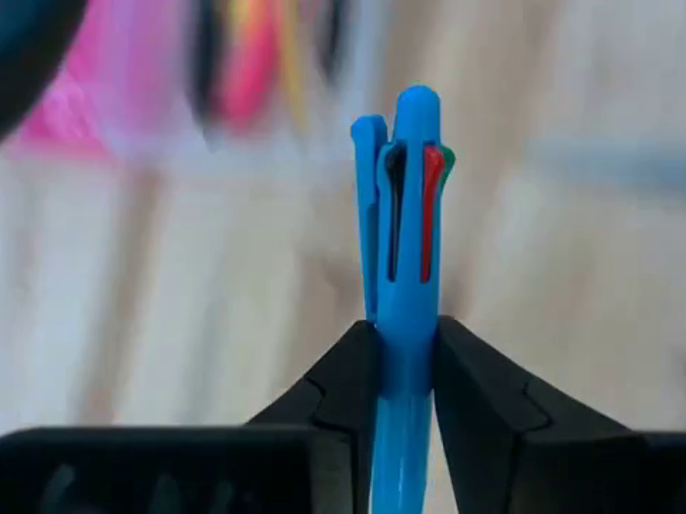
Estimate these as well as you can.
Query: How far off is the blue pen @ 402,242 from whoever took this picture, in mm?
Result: Roughly 92 mm.
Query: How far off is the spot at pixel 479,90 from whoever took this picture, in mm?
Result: Roughly 185 mm.
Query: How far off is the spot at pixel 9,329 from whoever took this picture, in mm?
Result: Roughly 328 mm.
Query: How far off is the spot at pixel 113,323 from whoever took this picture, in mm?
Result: Roughly 282 mm.
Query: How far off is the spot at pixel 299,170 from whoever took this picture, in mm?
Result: Roughly 223 mm.
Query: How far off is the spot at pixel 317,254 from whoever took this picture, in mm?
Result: Roughly 220 mm.
